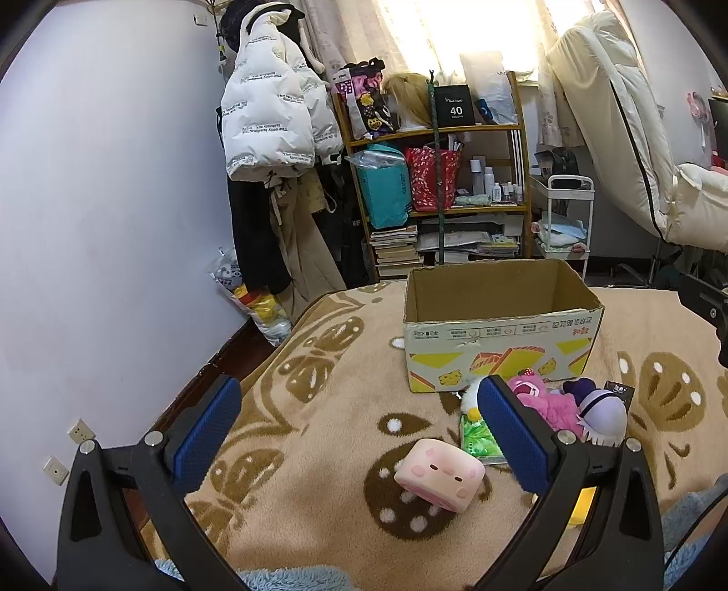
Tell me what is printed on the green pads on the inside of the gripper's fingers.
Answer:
The pads on the gripper's fingers are blue, not green, and no print can be seen on them.
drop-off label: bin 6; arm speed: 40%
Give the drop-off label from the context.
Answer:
Bin 6
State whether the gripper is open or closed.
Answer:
It is open.
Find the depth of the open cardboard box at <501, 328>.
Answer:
271 mm
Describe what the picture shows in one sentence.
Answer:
A two-fingered gripper reaches over a bed with a tan patterned blanket, where soft toys and an open cardboard box sit in front of a cluttered shelf and hanging clothes.
